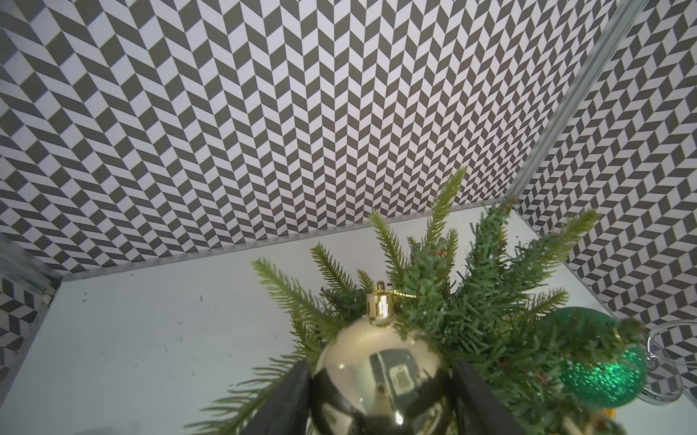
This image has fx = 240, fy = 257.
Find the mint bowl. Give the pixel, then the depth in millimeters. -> I don't see any mint bowl in this image.
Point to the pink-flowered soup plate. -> This image doesn't seem to have a pink-flowered soup plate in it.
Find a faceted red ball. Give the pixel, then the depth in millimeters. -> I can't answer that: there isn't a faceted red ball in the photo.
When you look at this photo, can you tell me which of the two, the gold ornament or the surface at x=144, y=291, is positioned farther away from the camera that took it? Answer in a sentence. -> Looking at the gold ornament and the surface at x=144, y=291, the one further back is the surface at x=144, y=291.
